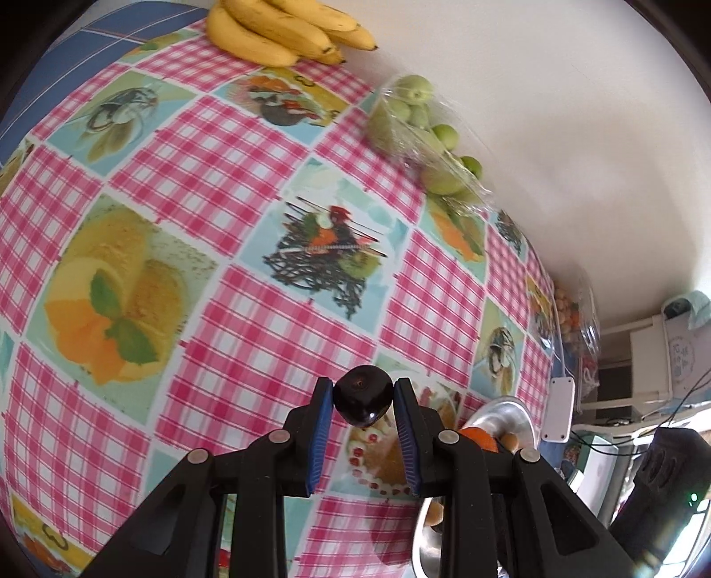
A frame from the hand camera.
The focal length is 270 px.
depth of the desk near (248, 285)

16.7cm

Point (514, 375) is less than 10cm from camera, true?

nope

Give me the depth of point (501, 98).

24.5cm

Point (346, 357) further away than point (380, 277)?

nope

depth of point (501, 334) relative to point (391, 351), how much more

9.7cm

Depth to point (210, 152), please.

16.1cm

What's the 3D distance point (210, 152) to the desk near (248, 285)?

11.4cm

